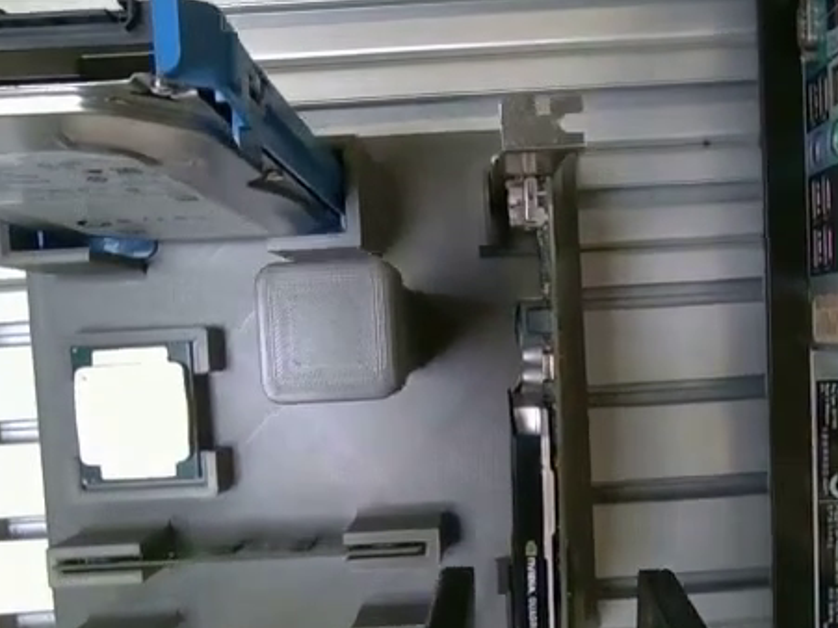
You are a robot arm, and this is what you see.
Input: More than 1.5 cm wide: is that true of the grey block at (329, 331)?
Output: yes
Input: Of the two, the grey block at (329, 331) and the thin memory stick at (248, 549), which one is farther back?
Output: the thin memory stick
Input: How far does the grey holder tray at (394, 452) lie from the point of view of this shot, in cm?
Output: 28.8 cm
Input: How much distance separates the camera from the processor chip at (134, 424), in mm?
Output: 273 mm
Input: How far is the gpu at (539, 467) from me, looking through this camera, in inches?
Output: 8.5 in
